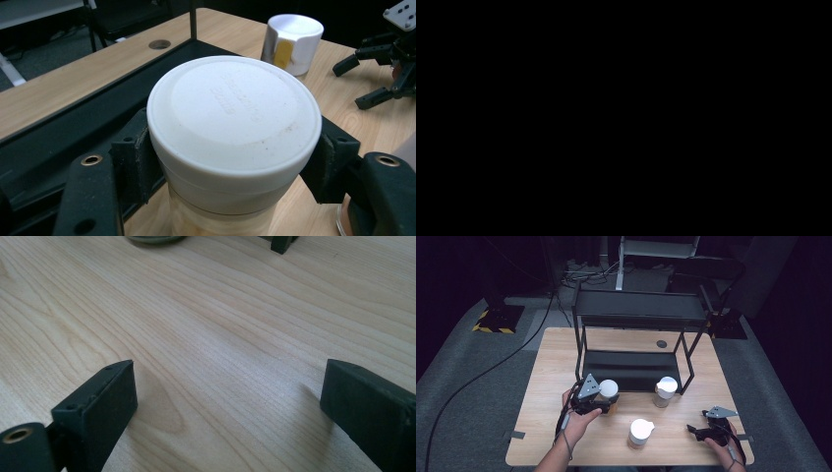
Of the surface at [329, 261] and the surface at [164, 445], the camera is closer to the surface at [164, 445].
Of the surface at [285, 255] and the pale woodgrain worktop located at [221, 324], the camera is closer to the pale woodgrain worktop located at [221, 324].
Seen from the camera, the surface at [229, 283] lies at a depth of 13.5 centimeters.
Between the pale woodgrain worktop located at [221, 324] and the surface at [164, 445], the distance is 6.8 centimeters.
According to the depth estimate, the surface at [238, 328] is 11.9 centimeters from the camera.
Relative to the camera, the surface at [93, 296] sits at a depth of 13.1 centimeters.
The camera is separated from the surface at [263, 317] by 12.2 centimeters.
